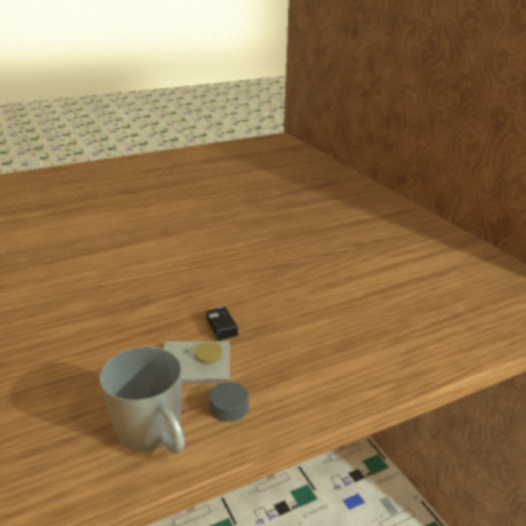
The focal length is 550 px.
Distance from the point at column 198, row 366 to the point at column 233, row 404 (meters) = 0.088
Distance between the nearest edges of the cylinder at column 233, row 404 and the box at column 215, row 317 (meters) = 0.101
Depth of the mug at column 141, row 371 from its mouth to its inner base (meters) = 0.076
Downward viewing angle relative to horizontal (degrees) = 30
